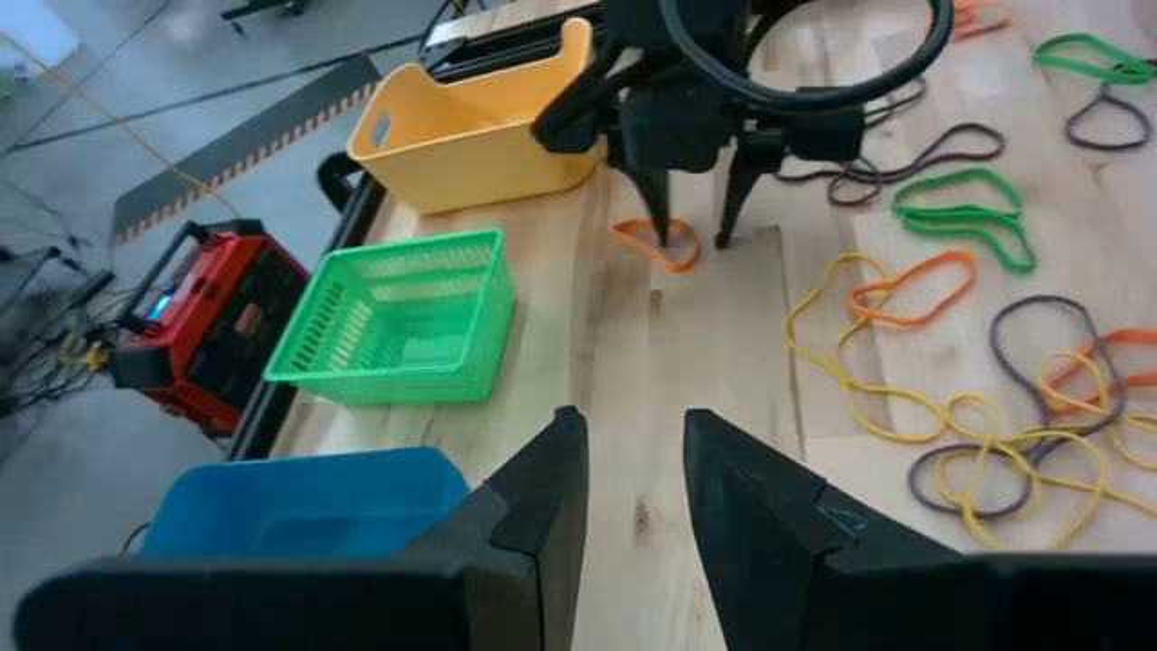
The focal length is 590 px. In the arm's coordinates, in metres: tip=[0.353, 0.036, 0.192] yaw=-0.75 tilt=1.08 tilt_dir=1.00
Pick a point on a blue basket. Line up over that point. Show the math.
Blue basket: at (344, 505)
Where the gripper would land: below the image
Gap right in the image ~ -0.223 m
Gap up in the image ~ 0.090 m
Image right, in the arm's axes = (cos(yaw), sin(yaw)) = (cos(-0.75), sin(-0.75)) = (0.732, -0.682)
Image up, in the arm's axes = (-sin(yaw), cos(yaw)) = (0.682, 0.732)
Move = gap right * image right + gap up * image up = -0.223 * (0.732, -0.682) + 0.090 * (0.682, 0.732) = (-0.102, 0.218) m
Target = tip + move = (0.353, 0.036) + (-0.102, 0.218) = (0.251, 0.254) m
Distance to move = sqrt((-0.102)**2 + 0.218**2) = 0.241 m
Lined up before moving (within 0.02 m)? 0.241 >= 0.02, so no
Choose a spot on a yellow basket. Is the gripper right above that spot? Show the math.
Yellow basket: at (456, 156)
Where the gripper would land: below the image
Gap right in the image ~ -0.154 m
Gap up in the image ~ 0.334 m
Image right, in the arm's axes = (cos(yaw), sin(yaw)) = (cos(-0.75), sin(-0.75)) = (0.732, -0.682)
Image up, in the arm's axes = (-sin(yaw), cos(yaw)) = (0.682, 0.732)
Move = gap right * image right + gap up * image up = -0.154 * (0.732, -0.682) + 0.334 * (0.682, 0.732) = (0.115, 0.350) m
Target = tip + move = (0.353, 0.036) + (0.115, 0.350) = (0.468, 0.386) m
Distance to move = sqrt(0.115**2 + 0.350**2) = 0.368 m
Lined up (within 0.02 m)? 0.368 >= 0.02, so no
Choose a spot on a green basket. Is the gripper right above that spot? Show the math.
Green basket: at (395, 333)
Where the gripper would land: below the image
Gap right in the image ~ -0.223 m
Gap up in the image ~ 0.228 m
Image right, in the arm's axes = (cos(yaw), sin(yaw)) = (cos(-0.75), sin(-0.75)) = (0.732, -0.682)
Image up, in the arm's axes = (-sin(yaw), cos(yaw)) = (0.682, 0.732)
Move = gap right * image right + gap up * image up = -0.223 * (0.732, -0.682) + 0.228 * (0.682, 0.732) = (-0.008, 0.319) m
Target = tip + move = (0.353, 0.036) + (-0.008, 0.319) = (0.345, 0.355) m
Distance to move = sqrt((-0.008)**2 + 0.319**2) = 0.319 m
Lined up (within 0.02 m)? 0.319 >= 0.02, so no
